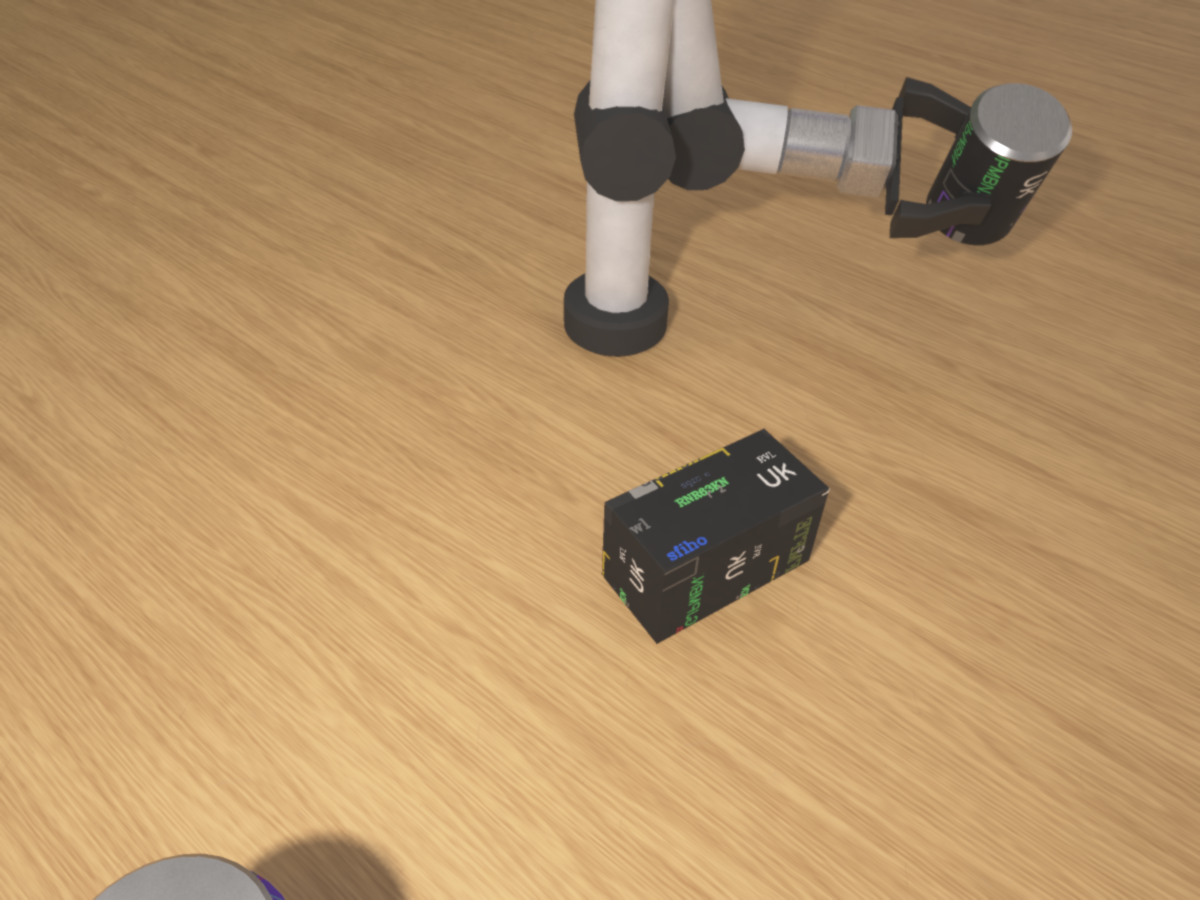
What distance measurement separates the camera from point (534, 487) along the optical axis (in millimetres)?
676

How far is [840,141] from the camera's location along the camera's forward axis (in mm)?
716

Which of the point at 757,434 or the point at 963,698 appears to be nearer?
the point at 963,698

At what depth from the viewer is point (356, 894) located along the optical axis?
1.551 ft

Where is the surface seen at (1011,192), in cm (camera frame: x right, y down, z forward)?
(31.1, -19.4, 70.3)

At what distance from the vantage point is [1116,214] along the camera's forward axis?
3.184ft

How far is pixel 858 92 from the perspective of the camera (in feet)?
3.840

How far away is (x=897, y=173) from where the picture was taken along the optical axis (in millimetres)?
720

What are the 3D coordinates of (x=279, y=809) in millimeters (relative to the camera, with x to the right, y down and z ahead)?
(-173, 194, 503)

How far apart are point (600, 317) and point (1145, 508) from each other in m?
0.432

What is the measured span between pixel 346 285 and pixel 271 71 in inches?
19.61

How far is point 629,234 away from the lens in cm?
72.0

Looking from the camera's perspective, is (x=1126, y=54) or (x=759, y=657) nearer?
(x=759, y=657)

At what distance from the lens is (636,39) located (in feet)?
2.022

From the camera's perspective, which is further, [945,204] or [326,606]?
[945,204]

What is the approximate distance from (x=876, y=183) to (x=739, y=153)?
110 millimetres

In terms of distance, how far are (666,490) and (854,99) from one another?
2.590 ft

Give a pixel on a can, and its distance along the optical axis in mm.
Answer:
(1002,157), 675 mm
